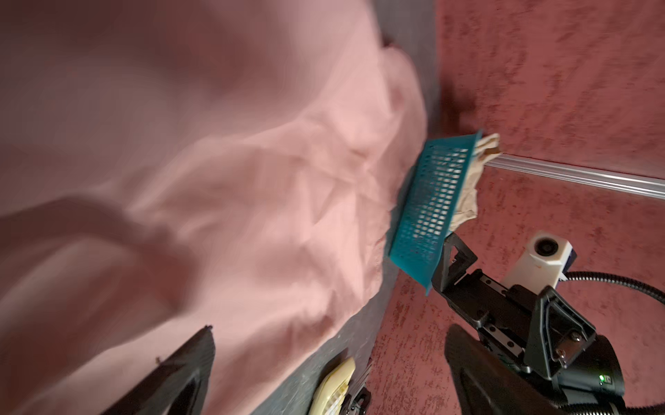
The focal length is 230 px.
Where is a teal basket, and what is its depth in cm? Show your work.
Location: (444, 160)
Opposite edges: (407, 273), (453, 137)
Span in pixels = √((453 - 407)² + (273 - 137)²) = 144 px
Actual span ≈ 29.5 cm
Depth = focal length · actual span / span in pixels = 230 · 29.5 / 144 = 47.1 cm
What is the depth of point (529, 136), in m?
0.613
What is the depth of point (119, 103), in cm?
8.8
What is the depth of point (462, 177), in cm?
47.1
